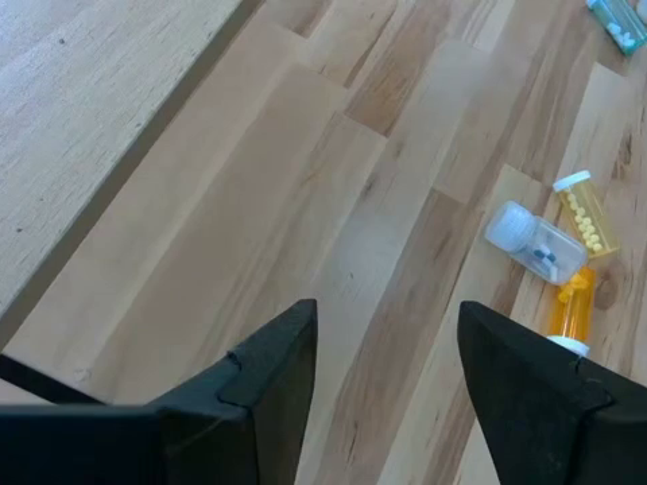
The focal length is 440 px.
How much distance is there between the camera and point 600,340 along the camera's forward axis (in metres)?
0.299

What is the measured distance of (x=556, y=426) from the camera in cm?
6.2

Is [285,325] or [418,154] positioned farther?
[418,154]

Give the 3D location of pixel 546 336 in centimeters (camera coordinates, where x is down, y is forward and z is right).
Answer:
(6.6, 29.5, 15.7)

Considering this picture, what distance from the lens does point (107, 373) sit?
26.2 centimetres

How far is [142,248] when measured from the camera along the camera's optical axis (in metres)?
0.280

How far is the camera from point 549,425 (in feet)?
0.209

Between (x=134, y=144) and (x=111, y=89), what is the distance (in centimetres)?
2.0

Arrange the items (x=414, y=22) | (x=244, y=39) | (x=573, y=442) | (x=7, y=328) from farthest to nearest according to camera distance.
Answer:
(x=414, y=22), (x=244, y=39), (x=7, y=328), (x=573, y=442)

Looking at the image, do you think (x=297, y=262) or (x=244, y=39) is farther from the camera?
(x=244, y=39)

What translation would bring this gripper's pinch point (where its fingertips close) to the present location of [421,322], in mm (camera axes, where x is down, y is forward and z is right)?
(34, 180, 47)

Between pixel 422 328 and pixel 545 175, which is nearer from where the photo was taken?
pixel 422 328

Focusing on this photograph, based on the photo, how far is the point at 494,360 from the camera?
0.269 ft

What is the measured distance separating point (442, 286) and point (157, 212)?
0.195 metres

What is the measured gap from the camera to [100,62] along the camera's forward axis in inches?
5.76

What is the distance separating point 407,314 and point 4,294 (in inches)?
8.72

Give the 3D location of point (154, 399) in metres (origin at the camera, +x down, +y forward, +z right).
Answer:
(0.091, 0.260, -0.098)

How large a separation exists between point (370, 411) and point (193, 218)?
0.547ft

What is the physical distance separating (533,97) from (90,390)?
381 millimetres

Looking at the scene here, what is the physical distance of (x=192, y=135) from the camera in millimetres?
304

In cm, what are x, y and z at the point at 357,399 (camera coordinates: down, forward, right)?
(9.9, 27.3, 2.2)

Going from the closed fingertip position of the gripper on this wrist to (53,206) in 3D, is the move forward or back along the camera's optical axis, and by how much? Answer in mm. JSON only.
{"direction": "forward", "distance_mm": 23}

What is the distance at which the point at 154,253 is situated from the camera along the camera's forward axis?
279mm

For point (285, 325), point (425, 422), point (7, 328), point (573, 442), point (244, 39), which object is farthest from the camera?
point (244, 39)

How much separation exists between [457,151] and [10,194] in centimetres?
28.0

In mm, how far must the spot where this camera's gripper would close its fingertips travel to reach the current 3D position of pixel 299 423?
35

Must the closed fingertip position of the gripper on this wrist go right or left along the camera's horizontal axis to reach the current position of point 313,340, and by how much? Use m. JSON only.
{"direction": "left", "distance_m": 0.020}
